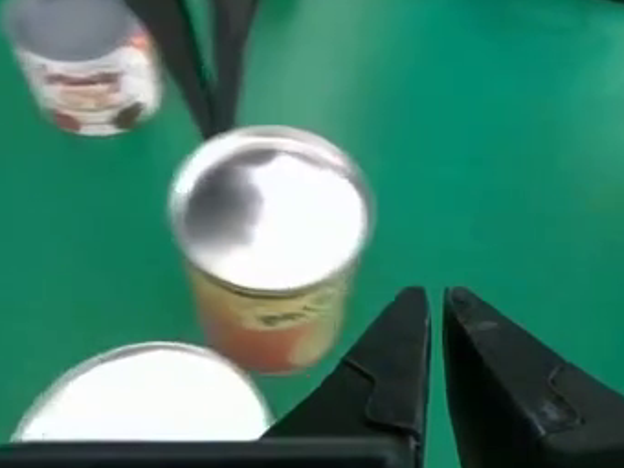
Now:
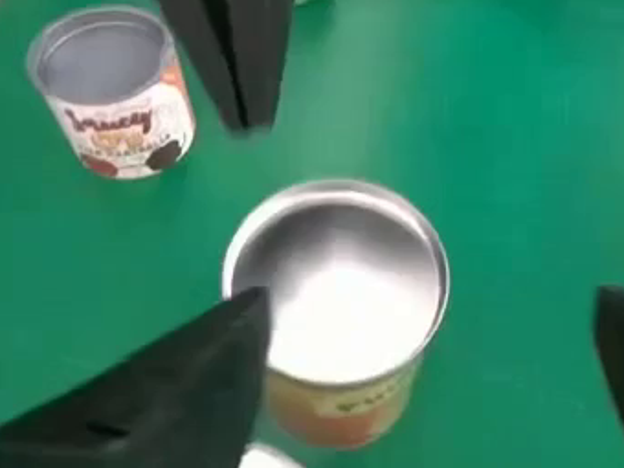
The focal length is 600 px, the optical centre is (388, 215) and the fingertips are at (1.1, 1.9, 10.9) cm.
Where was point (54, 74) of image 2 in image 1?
[28, 28]
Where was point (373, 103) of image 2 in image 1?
[331, 83]
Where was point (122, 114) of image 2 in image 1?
[90, 72]
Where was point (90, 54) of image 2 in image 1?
[65, 12]
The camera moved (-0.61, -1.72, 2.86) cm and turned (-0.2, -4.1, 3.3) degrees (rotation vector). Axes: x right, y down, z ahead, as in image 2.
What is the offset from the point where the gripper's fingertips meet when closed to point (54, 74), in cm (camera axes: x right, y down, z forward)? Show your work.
In image 1: (28, 28)
Lens distortion: small
Without the rotation = (28, 28) rotated by (0.2, 4.1, -3.3) degrees = (74, 52)
Parallax in y = 52 - 74 = -22 px
Pixels from centre = 52 - 215 = -163 px
Depth = (focal length * move down - pixels from centre * move ahead) / parallax = (600 * (-1.72) - (-163) * 2.86) / (-22) = (-1032 - (-466.18)) / (-22) = -565.82 / (-22) = 25.7 cm
Right of the camera: about -14.5 cm
Down from the camera: about -6.1 cm
From the fingertips = (right, down, depth) - fingertips = (-14.5, -6.1, 25.7) - (1.1, 1.9, 10.9) = (-15.6, -8.0, 14.8) cm
Would the fingertips close on that exact spot? no
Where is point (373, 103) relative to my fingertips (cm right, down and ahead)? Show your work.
In image 1: (331, 83)
Lens distortion: small
Without the rotation = (331, 83) rotated by (0.2, 4.1, -3.3) degrees = (367, 84)
Parallax in y = 84 - 103 = -19 px
Pixels from centre = 84 - 215 = -131 px
Depth = (focal length * move down - pixels from centre * move ahead) / parallax = (600 * (-1.72) - (-131) * 2.86) / (-19) = (-1032 - (-374.66)) / (-19) = -657.34 / (-19) = 34.6 cm
Right of the camera = (x - centre x) * depth / focal length = (373 - 388) * 34.6 / 600 = -0.9 cm
Down from the camera = (y - centre y) * depth / focal length = (103 - 215) * 34.6 / 600 = -6.5 cm
From the fingertips = (right, down, depth) - fingertips = (-0.9, -6.5, 34.6) - (1.1, 1.9, 10.9) = (-2.0, -8.4, 23.7) cm
Would the fingertips close on that exact spot? no
